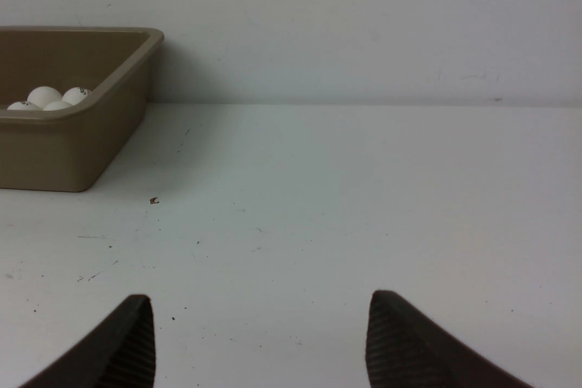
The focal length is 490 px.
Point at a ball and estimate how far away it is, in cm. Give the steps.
Location: (44, 95)
Opposite edges: (30, 102), (56, 90)
Apparent span = sqrt((56 - 30)**2 + (102 - 90)**2) = 29 px
Physical span ~ 3.1 cm
Distance from the camera = focal length * physical span / apparent span = 490 * 3.1 / 29 = 52.4 cm
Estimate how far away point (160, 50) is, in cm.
57.2
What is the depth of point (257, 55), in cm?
56.5
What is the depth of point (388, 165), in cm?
46.3
